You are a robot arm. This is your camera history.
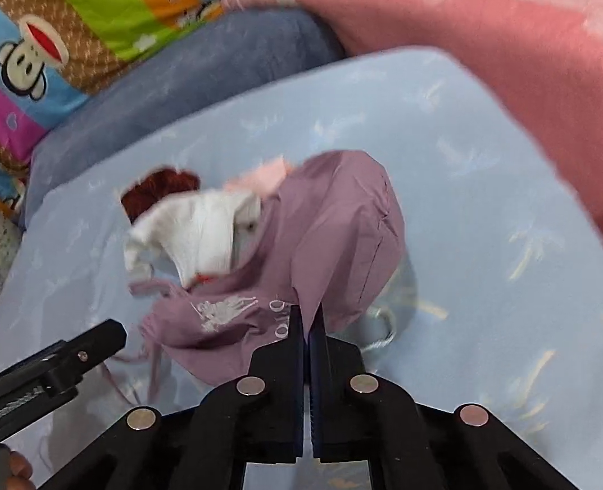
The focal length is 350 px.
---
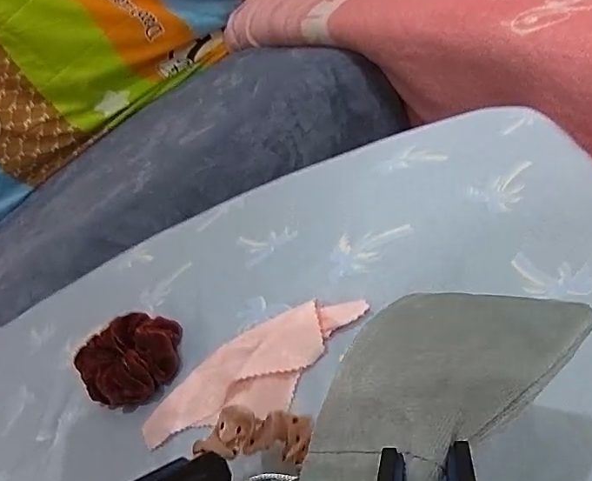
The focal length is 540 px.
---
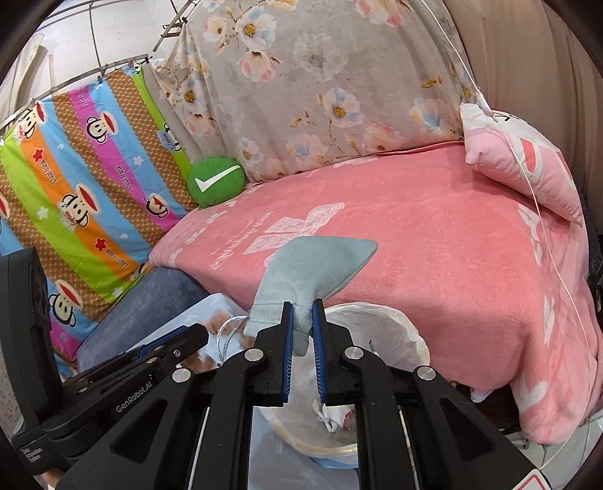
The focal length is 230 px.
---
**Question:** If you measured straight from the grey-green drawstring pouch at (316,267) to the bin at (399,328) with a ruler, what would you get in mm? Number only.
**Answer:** 244

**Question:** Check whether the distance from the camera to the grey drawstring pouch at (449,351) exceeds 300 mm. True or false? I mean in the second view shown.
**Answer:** False.

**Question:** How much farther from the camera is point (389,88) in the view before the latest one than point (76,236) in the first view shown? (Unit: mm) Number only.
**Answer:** 368

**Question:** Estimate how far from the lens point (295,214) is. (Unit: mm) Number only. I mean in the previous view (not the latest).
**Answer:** 403

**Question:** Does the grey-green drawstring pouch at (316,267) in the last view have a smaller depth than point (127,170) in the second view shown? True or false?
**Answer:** True.

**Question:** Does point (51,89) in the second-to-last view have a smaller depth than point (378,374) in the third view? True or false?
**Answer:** False.

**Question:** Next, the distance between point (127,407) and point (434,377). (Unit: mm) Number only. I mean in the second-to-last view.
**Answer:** 246

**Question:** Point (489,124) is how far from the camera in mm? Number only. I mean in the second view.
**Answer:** 389

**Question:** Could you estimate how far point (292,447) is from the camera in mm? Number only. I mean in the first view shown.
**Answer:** 66

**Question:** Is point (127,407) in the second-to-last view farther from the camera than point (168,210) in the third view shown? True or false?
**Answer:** False.

